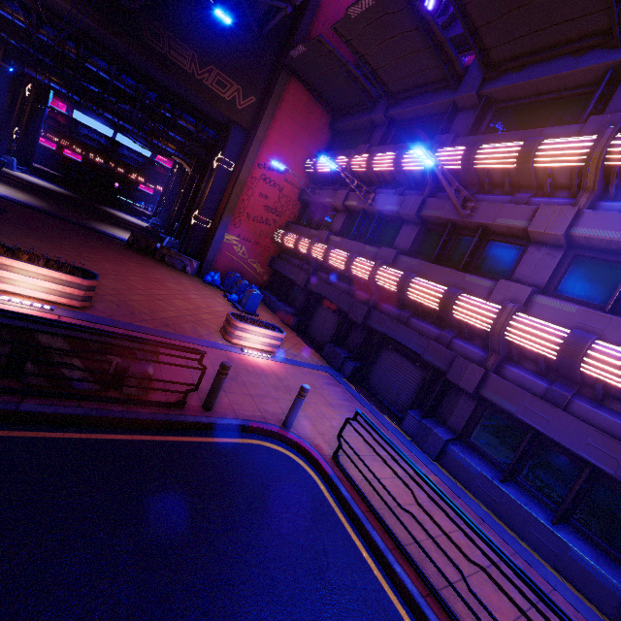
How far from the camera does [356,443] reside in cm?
784

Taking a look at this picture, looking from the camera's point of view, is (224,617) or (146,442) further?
(146,442)

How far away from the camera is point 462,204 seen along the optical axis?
34.7 feet

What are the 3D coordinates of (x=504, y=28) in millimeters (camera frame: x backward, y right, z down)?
(-9602, 5986, -8716)

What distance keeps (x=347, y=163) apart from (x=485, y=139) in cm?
672

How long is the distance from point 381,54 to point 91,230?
1732 centimetres

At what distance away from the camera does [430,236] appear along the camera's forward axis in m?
12.1

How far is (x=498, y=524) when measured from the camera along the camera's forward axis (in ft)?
23.5

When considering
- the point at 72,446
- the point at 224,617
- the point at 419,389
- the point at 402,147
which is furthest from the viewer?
the point at 402,147

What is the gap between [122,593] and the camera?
3.15 metres

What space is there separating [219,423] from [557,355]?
749 cm

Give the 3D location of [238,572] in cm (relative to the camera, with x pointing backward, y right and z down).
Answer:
(-383, -89, 324)

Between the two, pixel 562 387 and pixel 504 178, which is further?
pixel 504 178

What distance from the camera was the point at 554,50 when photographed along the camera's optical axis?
9250 millimetres

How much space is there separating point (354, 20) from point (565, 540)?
56.2ft

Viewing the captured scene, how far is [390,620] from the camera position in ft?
13.5

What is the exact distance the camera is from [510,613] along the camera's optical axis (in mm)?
4867

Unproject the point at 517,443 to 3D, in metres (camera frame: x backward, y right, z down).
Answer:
(-8.13, 5.43, 3.49)

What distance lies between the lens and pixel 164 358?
25.0 ft

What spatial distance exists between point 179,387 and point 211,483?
2439 millimetres

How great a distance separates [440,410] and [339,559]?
618 centimetres

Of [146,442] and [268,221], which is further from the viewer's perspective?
[268,221]

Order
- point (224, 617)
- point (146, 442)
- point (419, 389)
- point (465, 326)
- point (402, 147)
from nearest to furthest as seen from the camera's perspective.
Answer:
point (224, 617)
point (146, 442)
point (465, 326)
point (419, 389)
point (402, 147)
